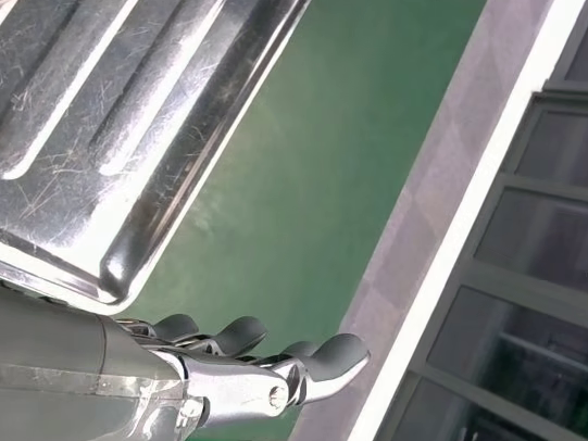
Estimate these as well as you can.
Question: Does the photo show a pan? (yes/no)
Answer: Yes.

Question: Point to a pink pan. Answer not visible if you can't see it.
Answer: not visible

